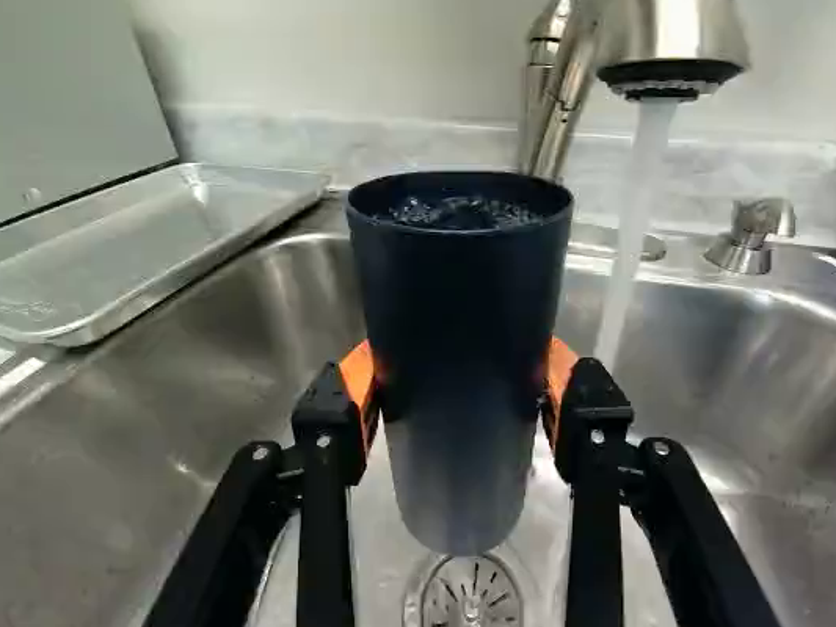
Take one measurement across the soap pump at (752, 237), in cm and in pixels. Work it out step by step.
Physical size: about 7.1 cm
Edges: (732, 272), (776, 198)
Size in pixels = sqrt((776 - 732)^2 + (272 - 198)^2) = 86 px
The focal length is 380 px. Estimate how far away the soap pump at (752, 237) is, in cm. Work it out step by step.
Depth = focal length * physical size / size in pixels = 380 * 7.1 / 86 = 31.4 cm
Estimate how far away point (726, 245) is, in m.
0.35
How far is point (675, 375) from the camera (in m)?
0.37
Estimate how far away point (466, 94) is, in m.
0.44
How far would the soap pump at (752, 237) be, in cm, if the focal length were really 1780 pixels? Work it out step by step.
Depth = focal length * physical size / size in pixels = 1780 * 7.1 / 86 = 147.0 cm
